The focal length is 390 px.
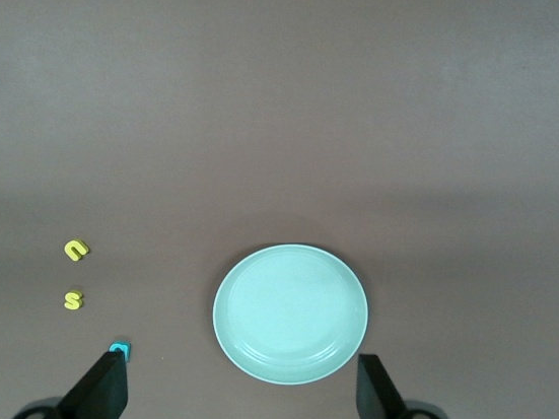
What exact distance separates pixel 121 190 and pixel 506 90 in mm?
476

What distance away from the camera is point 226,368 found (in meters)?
0.54

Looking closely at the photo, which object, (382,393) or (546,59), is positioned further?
(546,59)

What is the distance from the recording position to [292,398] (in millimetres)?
554

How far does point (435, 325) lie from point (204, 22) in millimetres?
478

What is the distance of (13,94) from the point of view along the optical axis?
1.501 feet

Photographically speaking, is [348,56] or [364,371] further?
[348,56]

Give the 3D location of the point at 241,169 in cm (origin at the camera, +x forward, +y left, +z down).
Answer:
(48.0, 4.6, -4.8)

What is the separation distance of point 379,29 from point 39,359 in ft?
2.03

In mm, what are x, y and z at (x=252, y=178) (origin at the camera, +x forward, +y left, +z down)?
(483, 34, -38)

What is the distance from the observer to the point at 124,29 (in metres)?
0.44

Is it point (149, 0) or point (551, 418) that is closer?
point (149, 0)

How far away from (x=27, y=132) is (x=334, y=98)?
37.0 cm

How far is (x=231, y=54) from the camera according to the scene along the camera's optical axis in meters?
0.45

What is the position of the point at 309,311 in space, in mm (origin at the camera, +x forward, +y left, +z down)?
(520, -40, 137)

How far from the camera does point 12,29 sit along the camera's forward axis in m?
0.44

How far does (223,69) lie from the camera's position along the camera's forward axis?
0.45 metres

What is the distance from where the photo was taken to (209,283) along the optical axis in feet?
1.69

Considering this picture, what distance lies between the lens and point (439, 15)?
0.45 m

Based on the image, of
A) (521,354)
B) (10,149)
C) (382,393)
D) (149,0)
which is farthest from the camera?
(521,354)

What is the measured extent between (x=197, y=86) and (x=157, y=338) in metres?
0.34

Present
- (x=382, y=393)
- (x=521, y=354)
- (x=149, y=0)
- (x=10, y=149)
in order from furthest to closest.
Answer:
(x=521, y=354) > (x=10, y=149) > (x=149, y=0) > (x=382, y=393)

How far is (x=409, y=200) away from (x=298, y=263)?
0.521 ft
